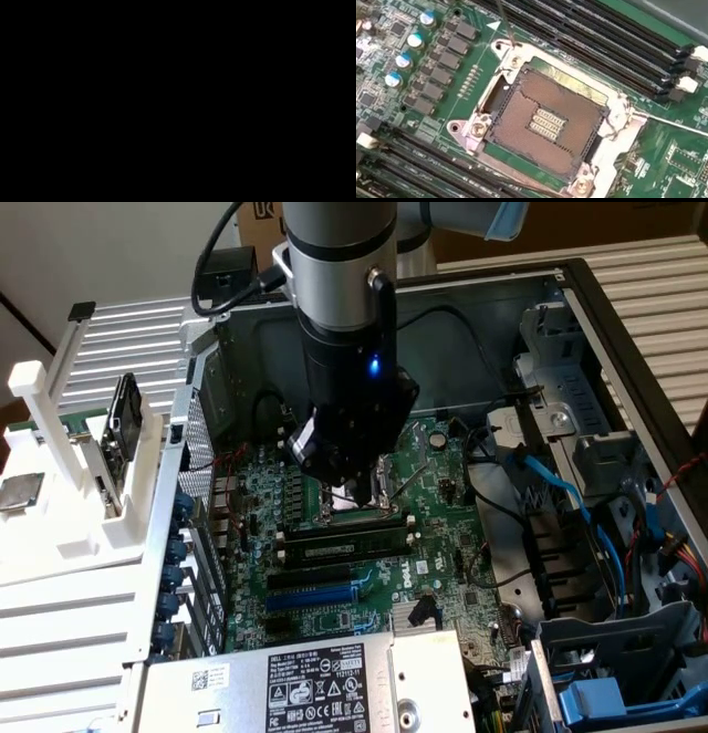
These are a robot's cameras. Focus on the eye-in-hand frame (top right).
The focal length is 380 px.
the CPU socket at (547, 119) breadth (centimeters): 8.7
distance camera to the CPU socket at (547, 119) (centimeters): 23.2
the motherboard at (678, 184) depth from viewpoint (centimeters): 23.3
